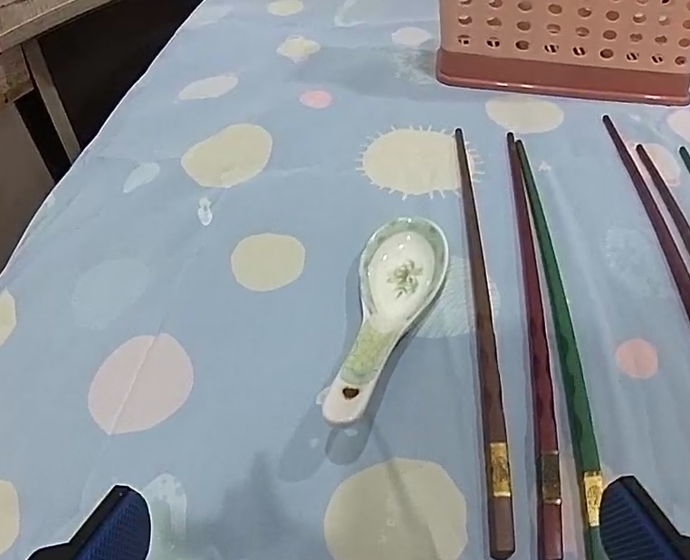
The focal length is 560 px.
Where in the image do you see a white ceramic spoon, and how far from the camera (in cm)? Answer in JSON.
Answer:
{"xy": [388, 315], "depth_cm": 22.8}

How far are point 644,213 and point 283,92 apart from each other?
23.8cm

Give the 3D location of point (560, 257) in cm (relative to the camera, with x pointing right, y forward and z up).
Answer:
(9.9, 24.4, 1.1)

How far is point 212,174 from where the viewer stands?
11.96 inches

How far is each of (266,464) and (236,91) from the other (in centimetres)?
27.0

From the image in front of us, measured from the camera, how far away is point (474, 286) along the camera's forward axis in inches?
9.20

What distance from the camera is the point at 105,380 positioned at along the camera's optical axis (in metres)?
0.214

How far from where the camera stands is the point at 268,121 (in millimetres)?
337

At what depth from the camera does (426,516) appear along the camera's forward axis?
0.169m

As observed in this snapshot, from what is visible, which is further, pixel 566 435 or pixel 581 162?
pixel 581 162

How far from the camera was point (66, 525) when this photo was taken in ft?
0.558

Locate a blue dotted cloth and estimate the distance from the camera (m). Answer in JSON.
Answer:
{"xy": [234, 297], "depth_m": 0.242}

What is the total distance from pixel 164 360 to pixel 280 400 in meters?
0.054

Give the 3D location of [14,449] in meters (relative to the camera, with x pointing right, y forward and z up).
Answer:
(-0.137, 0.192, -0.066)

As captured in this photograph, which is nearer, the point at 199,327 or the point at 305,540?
the point at 305,540

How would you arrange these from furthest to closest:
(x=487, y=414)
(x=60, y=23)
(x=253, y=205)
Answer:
1. (x=60, y=23)
2. (x=253, y=205)
3. (x=487, y=414)

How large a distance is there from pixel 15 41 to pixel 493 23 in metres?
0.436

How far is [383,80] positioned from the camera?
366 millimetres

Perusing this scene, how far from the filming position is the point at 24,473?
18.5 centimetres
